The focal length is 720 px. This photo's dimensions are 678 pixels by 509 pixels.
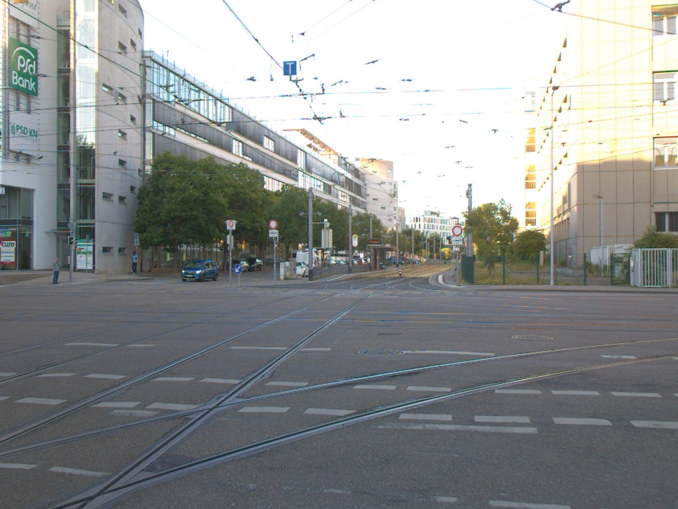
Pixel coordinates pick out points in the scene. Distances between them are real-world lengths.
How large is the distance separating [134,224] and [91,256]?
17.8 ft

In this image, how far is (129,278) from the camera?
59.0m

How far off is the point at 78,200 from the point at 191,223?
953 centimetres

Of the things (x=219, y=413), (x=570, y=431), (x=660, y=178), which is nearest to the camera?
(x=570, y=431)

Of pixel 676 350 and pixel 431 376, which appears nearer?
pixel 431 376

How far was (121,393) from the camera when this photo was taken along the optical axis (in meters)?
8.53

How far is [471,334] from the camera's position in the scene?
15.5 metres

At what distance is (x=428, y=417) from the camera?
7288 millimetres

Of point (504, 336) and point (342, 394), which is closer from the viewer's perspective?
point (342, 394)

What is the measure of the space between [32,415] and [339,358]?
5286 mm

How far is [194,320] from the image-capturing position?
19348 mm

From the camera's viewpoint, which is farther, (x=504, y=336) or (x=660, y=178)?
(x=660, y=178)

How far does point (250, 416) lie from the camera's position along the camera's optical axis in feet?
23.8

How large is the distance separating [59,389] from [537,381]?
6.09 metres

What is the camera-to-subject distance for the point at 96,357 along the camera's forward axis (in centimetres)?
1192

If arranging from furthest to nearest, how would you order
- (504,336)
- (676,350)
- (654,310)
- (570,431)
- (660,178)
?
1. (660,178)
2. (654,310)
3. (504,336)
4. (676,350)
5. (570,431)

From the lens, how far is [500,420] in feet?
23.3

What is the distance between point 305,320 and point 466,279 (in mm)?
30562

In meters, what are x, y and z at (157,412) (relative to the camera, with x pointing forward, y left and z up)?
(7.41, 1.89, -1.56)

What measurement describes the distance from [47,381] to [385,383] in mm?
4455

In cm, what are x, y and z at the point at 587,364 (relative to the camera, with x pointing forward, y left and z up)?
(1100, -378, -159)

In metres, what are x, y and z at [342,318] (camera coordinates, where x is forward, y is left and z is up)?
(20.18, -0.10, -1.71)

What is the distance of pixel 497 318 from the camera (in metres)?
20.4
